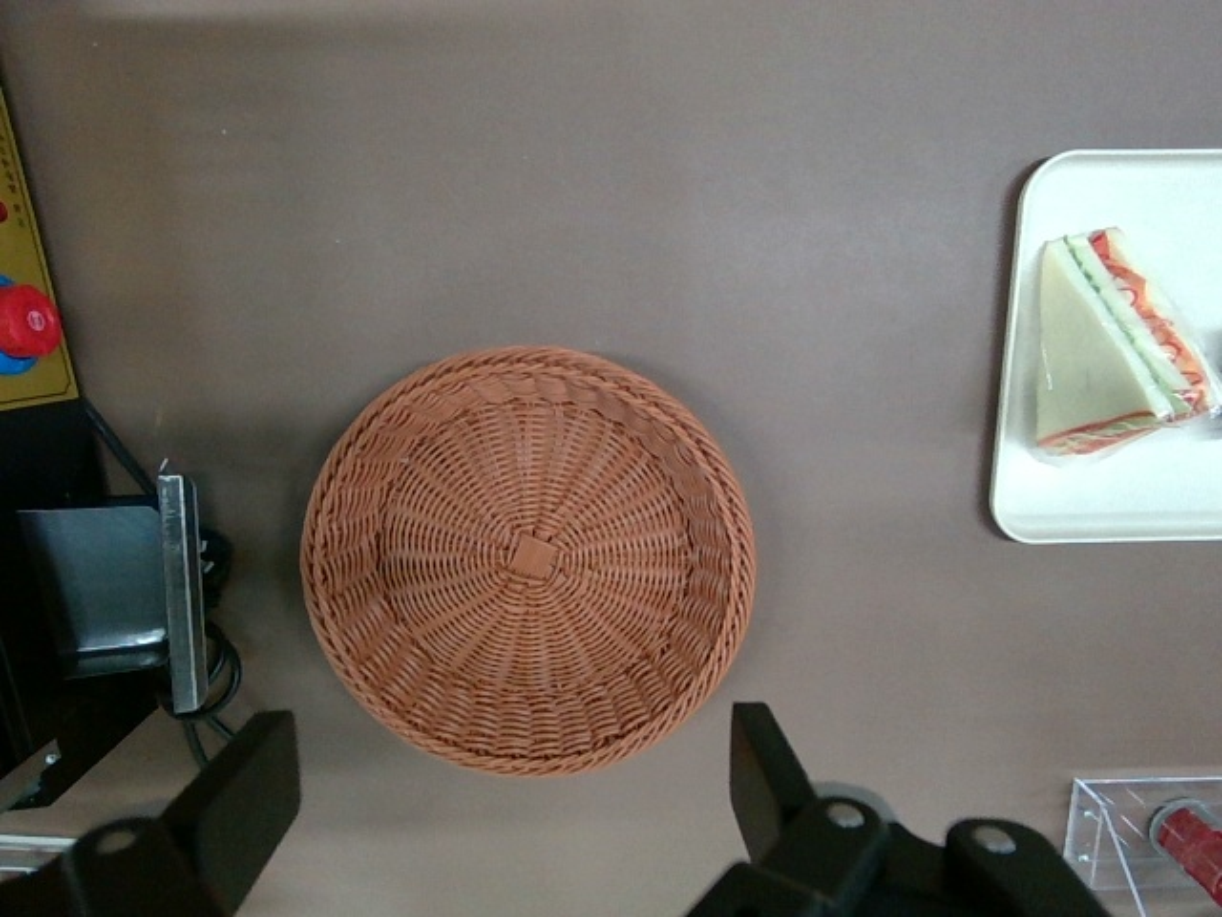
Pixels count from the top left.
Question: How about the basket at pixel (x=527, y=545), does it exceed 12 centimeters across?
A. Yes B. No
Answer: A.

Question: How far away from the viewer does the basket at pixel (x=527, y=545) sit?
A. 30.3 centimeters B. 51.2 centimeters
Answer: B.

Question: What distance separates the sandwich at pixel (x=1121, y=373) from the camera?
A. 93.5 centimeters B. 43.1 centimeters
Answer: B.

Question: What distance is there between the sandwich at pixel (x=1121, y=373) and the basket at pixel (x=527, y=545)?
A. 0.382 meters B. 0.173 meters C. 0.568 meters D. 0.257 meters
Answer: A.

